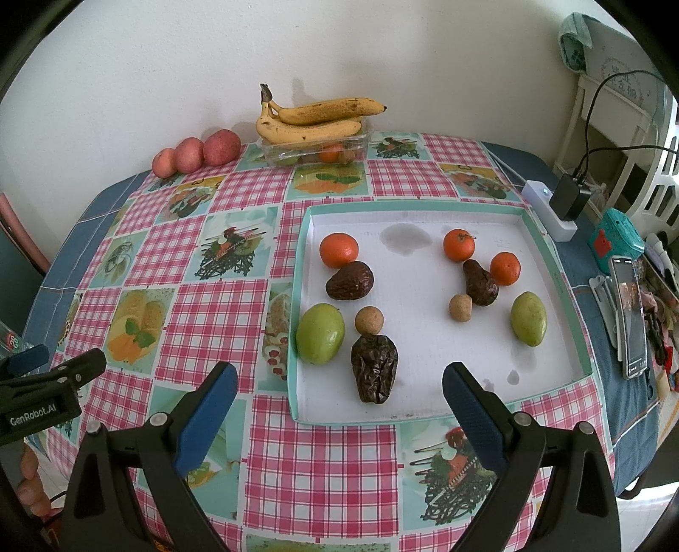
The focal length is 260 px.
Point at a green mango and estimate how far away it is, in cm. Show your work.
Position in the image: (319, 332)
Opposite edges: (310, 363), (330, 304)
Span in the image = √((330 - 310)² + (363 - 304)²) = 62 px
Physical span ≈ 5.0 cm
Depth = focal length × physical span / span in the image = 260 × 5.0 / 62 = 21.0 cm
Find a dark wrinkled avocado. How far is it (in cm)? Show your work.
Position in the image: (349, 281)
Opposite edges: (328, 295), (371, 271)
Span in the image = √((371 - 328)² + (295 - 271)²) = 49 px
Physical span ≈ 4.5 cm
Depth = focal length × physical span / span in the image = 260 × 4.5 / 49 = 23.9 cm
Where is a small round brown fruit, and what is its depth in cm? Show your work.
Position in the image: (369, 319)
Opposite edges: (354, 320), (383, 320)
Span in the image = 383 - 354 = 29 px
Physical span ≈ 2.5 cm
Depth = focal length × physical span / span in the image = 260 × 2.5 / 29 = 22.4 cm
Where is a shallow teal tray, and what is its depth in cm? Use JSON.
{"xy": [552, 272], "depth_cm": 23.0}
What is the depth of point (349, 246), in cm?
25.3
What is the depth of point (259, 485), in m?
0.164
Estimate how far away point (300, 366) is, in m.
0.214
